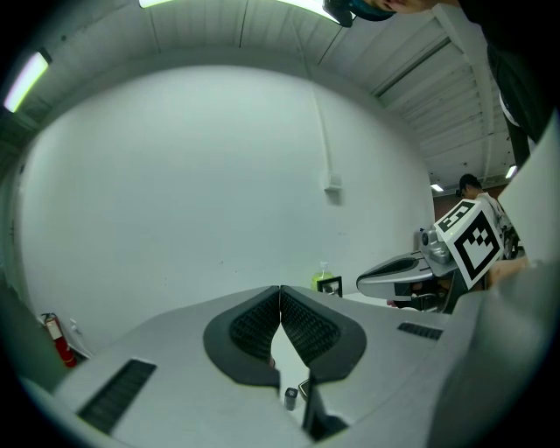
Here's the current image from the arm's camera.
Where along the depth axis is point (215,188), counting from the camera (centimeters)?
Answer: 51.9 centimeters
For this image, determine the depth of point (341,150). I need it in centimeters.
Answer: 72.1 centimeters
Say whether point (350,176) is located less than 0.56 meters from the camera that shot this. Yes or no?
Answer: no
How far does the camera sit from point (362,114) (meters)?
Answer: 0.852 meters
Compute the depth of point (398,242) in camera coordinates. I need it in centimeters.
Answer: 82.2 centimeters
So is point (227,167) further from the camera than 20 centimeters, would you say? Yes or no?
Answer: yes
